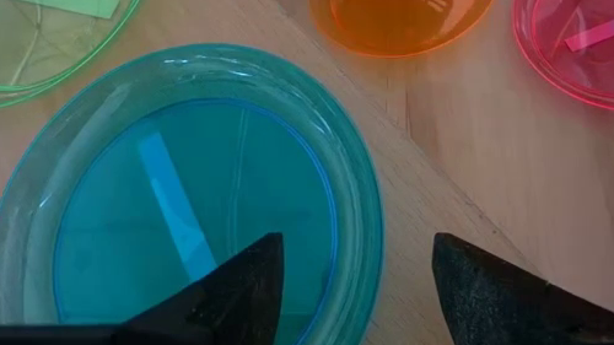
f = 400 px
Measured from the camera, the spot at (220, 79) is 17cm away.
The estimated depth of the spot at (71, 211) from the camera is 17cm.
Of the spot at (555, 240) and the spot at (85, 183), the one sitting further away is the spot at (555, 240).
